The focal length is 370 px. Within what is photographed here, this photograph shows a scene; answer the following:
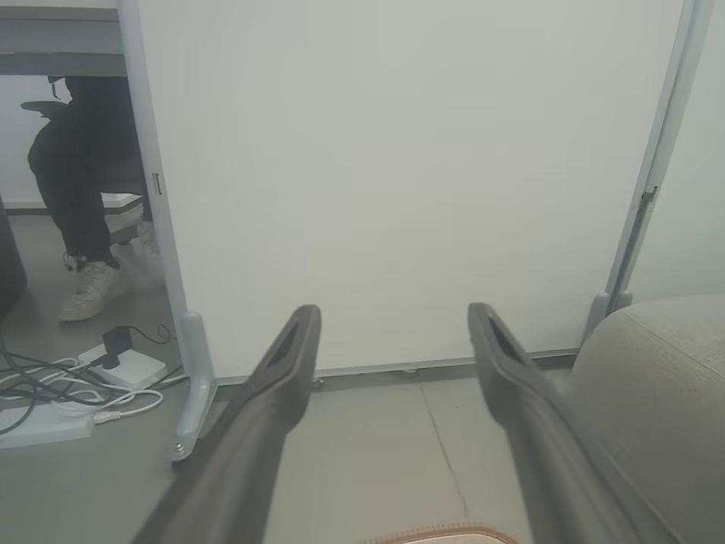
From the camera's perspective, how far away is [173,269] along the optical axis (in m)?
0.698

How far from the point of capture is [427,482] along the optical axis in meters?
0.667

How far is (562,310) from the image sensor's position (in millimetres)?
879

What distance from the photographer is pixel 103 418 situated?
81.1 cm

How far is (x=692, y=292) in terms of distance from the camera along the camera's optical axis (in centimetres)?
91.0

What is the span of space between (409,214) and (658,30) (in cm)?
60.0

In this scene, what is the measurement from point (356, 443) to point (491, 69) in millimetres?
749

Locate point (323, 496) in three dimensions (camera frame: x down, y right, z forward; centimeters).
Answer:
(38.3, -6.6, 64.9)

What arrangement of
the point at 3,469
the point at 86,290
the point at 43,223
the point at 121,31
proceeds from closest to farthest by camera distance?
1. the point at 121,31
2. the point at 3,469
3. the point at 86,290
4. the point at 43,223

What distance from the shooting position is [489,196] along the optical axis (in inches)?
28.55

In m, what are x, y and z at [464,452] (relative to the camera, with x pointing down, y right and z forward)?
(0.355, 0.201, 0.722)

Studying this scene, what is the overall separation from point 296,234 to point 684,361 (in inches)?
25.09

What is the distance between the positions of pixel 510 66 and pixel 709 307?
0.523m

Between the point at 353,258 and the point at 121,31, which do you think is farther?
the point at 353,258

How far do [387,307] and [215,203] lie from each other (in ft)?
1.274

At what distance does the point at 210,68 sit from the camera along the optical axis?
1.876 ft

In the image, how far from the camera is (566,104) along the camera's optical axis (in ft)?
2.190

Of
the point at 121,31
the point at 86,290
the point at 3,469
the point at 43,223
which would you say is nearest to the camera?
the point at 121,31

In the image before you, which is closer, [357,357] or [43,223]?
[357,357]

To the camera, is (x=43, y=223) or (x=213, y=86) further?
(x=43, y=223)

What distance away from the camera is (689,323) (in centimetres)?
49.3

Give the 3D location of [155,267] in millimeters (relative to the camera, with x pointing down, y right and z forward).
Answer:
(-18, -847, 1596)

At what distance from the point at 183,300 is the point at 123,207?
1307 millimetres
